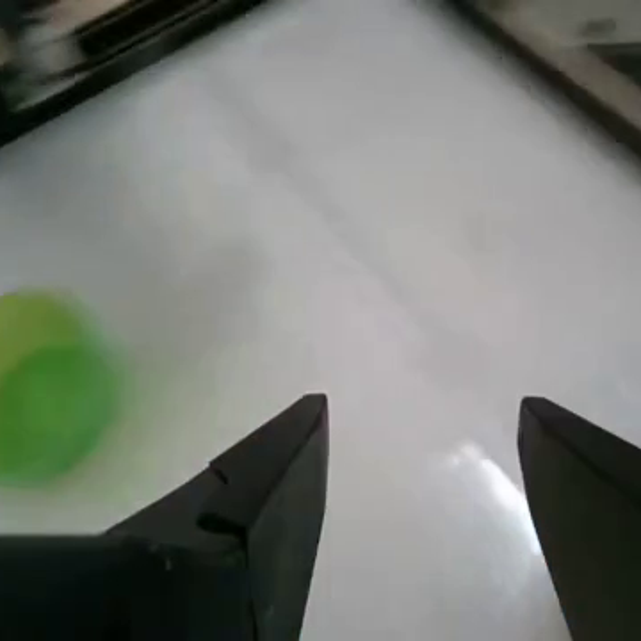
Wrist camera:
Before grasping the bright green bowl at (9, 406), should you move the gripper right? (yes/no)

No

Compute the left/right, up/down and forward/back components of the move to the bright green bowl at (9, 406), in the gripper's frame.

9.2 inches left, 4.8 inches down, 8.9 inches forward

